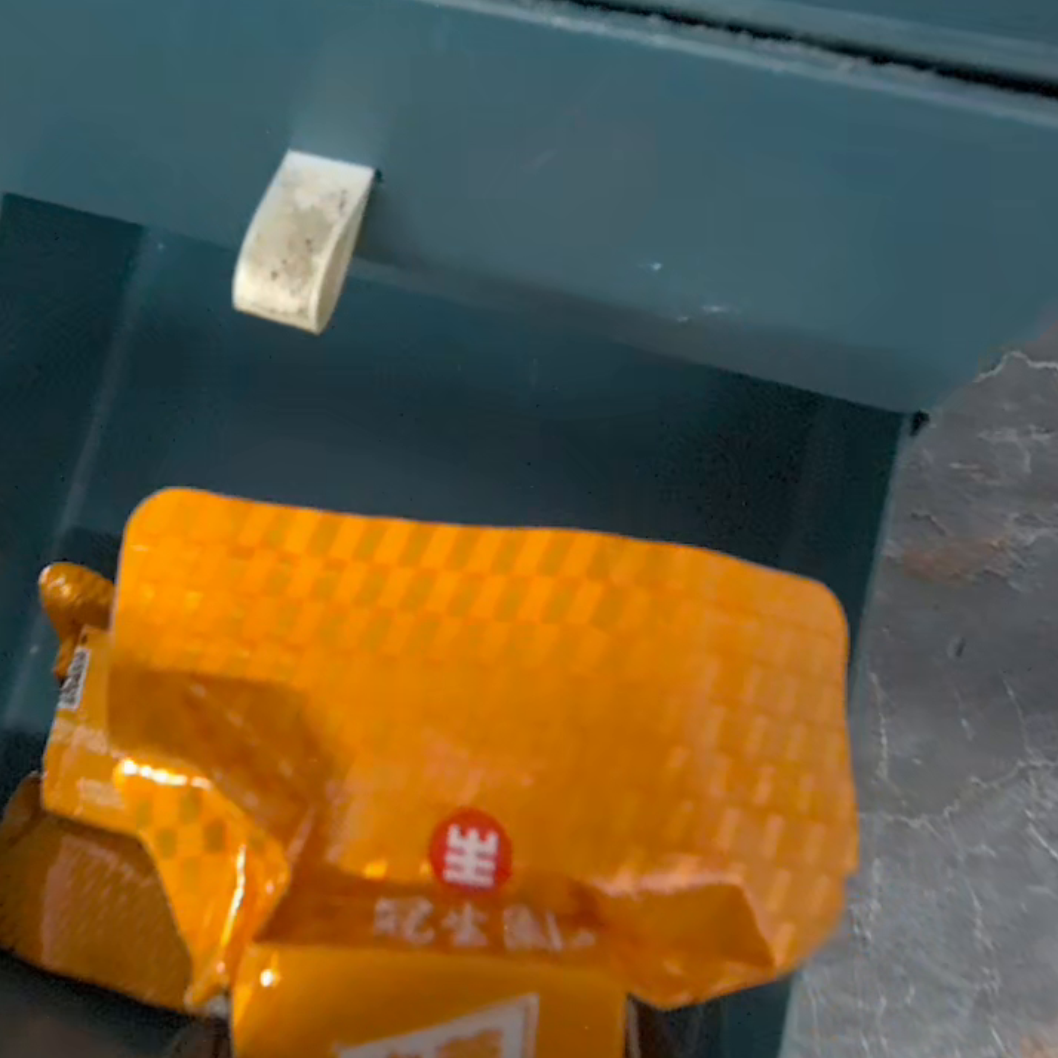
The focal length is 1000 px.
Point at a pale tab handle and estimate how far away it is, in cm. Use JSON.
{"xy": [307, 223], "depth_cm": 14.0}
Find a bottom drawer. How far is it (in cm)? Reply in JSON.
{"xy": [119, 390], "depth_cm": 26.8}
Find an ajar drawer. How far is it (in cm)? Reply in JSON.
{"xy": [781, 211], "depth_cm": 12.2}
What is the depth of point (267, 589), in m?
0.091
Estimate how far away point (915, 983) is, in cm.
21.2
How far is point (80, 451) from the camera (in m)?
0.264
